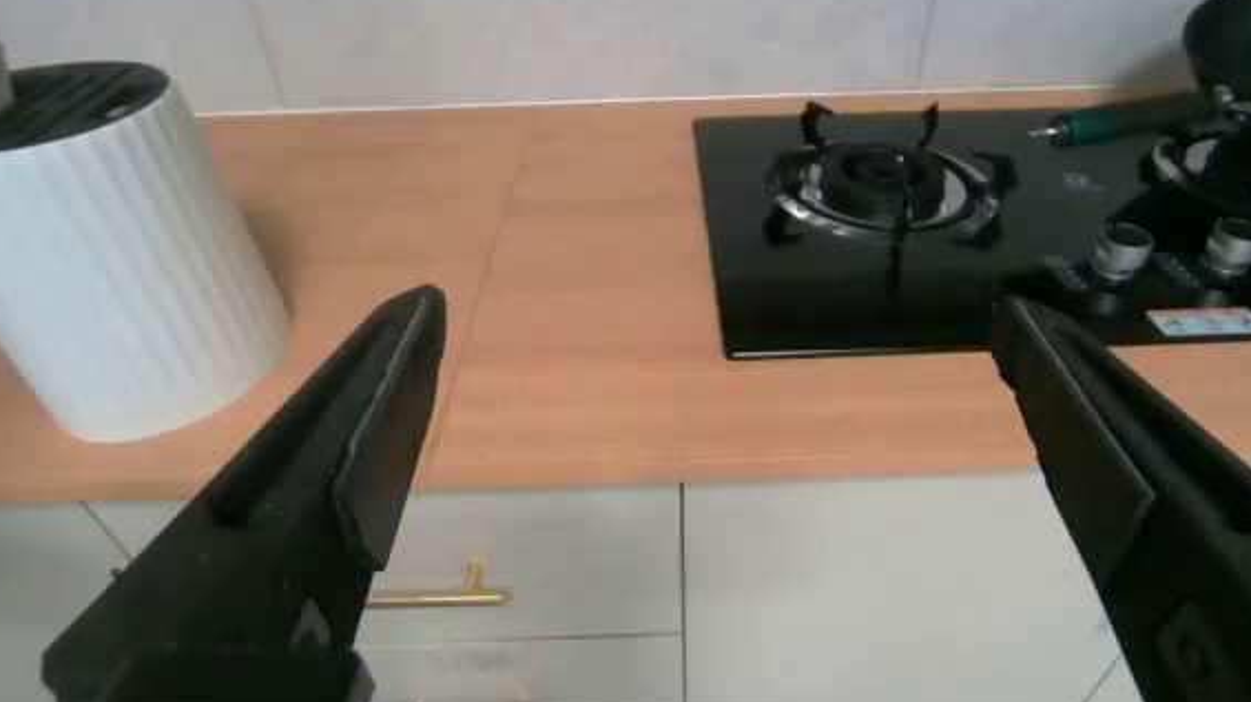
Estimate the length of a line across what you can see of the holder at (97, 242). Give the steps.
Actual size ≈ 23.2 cm
Endpoints: (12, 71), (188, 424)
Apparent size = sqrt((188 - 12)^2 + (424 - 71)^2) = 394 px
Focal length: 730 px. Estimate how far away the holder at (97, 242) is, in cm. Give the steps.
Depth = focal length * actual size / apparent size = 730 * 23.2 / 394 = 43.0 cm
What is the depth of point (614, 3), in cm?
82.0
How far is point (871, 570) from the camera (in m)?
0.519
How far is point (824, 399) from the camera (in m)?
0.472
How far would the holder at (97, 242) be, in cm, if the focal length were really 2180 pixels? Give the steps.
Depth = focal length * actual size / apparent size = 2180 * 23.2 / 394 = 128.4 cm
